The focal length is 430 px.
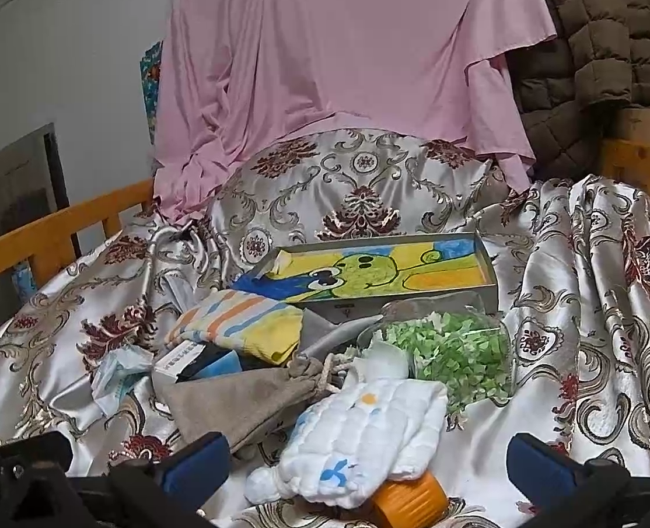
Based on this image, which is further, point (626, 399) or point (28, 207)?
point (28, 207)

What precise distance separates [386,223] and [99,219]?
0.626 m

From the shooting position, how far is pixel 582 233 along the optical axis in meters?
0.552

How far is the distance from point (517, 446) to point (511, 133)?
0.905m

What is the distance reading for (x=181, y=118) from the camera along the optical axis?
131.2cm

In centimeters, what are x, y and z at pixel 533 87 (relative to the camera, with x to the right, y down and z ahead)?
(46.6, -43.1, 86.7)

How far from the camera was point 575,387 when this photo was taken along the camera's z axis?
11.92 inches

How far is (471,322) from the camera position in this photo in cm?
38.4

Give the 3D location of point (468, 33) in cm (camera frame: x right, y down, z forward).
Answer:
(32.9, -58.0, 91.5)

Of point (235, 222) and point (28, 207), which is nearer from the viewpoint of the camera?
point (235, 222)

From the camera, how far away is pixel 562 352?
0.338m

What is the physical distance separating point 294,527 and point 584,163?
88.2 centimetres

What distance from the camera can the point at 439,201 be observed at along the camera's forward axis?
0.803m

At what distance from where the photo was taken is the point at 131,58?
4.446 ft

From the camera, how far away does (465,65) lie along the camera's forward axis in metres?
0.922

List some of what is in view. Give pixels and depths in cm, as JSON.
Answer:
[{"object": "ribbed orange cap", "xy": [413, 500], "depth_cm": 21.9}, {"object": "quilted white cloth", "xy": [369, 440], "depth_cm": 24.6}]

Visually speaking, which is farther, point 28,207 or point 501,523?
point 28,207

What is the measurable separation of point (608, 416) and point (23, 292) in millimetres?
2042
